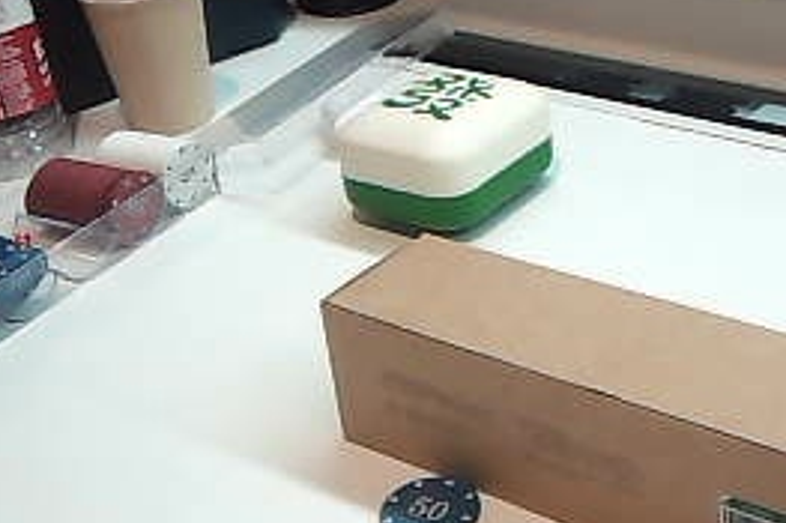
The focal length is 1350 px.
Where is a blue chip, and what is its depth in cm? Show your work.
Position in the image: (425, 512)
Edges: (381, 512), (479, 512)
Apparent size = 479 - 381 = 98 px
Actual size ~ 3.8 cm
Depth = focal length * actual size / apparent size = 1350 * 3.8 / 98 = 52.3 cm
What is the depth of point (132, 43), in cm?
82.0
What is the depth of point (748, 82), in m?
0.849
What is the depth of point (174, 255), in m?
0.716
